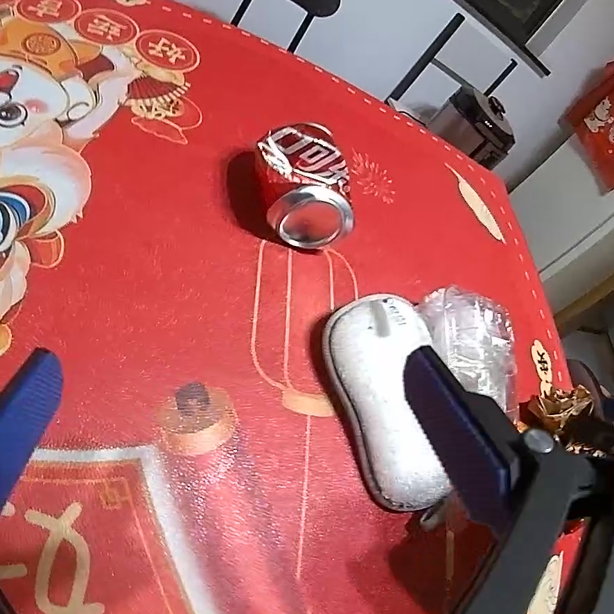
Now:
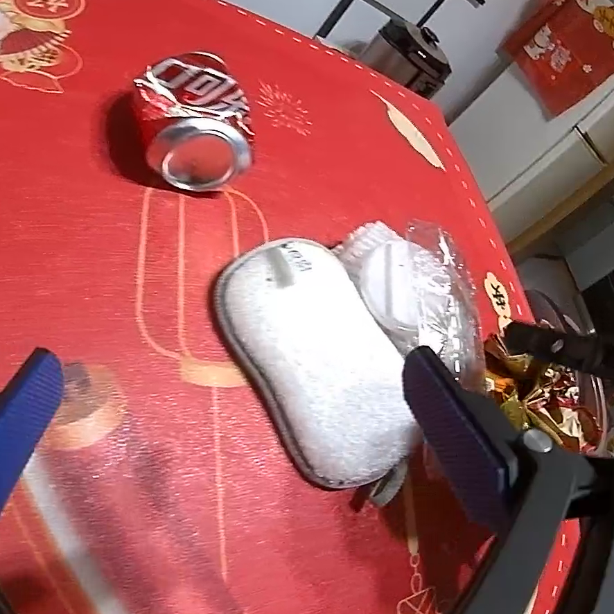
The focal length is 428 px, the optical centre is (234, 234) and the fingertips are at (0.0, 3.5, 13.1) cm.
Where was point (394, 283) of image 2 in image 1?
[458, 342]
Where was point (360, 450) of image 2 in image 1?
[421, 479]
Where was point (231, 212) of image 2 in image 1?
[329, 268]
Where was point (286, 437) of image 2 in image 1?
[363, 462]
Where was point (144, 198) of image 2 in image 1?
[259, 249]
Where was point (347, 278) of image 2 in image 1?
[428, 334]
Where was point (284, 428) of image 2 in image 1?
[363, 455]
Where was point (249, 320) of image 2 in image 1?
[350, 360]
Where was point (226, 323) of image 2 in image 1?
[330, 361]
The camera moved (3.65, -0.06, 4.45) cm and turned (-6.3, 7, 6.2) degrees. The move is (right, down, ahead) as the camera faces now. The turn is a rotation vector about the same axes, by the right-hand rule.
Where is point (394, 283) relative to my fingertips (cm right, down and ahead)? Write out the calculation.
Same point in image 1: (458, 342)
Lens distortion: too large to triangulate
Estimated depth ≈ 26.6 cm
Right of the camera ≈ 10.5 cm
Down from the camera ≈ 3.3 cm
From the fingertips = (right, down, depth) - fingertips = (10.5, 3.3, 26.6) - (0.0, 3.5, 13.1) = (10.5, -0.2, 13.5) cm
Between the fingers? no
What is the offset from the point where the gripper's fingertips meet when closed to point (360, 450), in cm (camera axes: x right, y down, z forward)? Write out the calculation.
Same point in image 1: (421, 479)
Lens distortion: too large to triangulate
Estimated depth ≈ 20.7 cm
Right of the camera ≈ 7.0 cm
Down from the camera ≈ 11.9 cm
From the fingertips = (right, down, depth) - fingertips = (7.0, 11.9, 20.7) - (0.0, 3.5, 13.1) = (7.0, 8.4, 7.6) cm
Between the fingers? no
